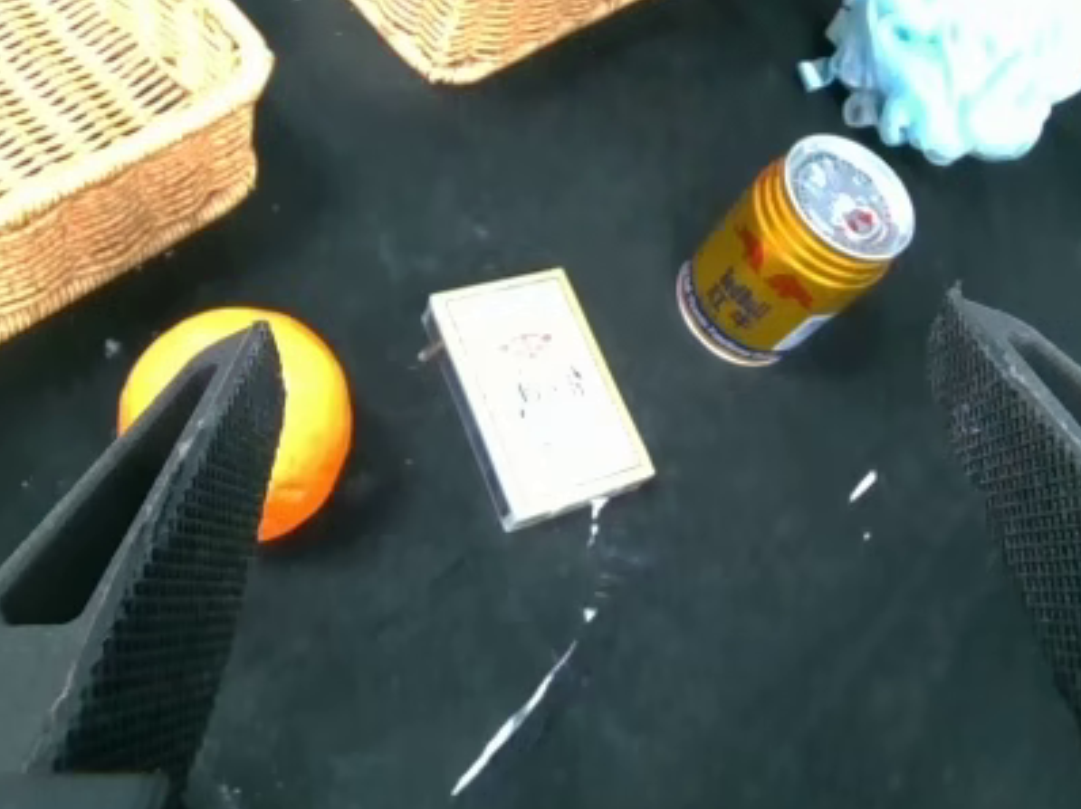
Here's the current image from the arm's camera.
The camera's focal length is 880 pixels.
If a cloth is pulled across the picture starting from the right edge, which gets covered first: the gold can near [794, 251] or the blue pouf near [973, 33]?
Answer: The blue pouf
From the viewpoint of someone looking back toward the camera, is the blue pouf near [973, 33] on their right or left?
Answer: Left
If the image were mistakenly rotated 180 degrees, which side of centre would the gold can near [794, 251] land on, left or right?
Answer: Left
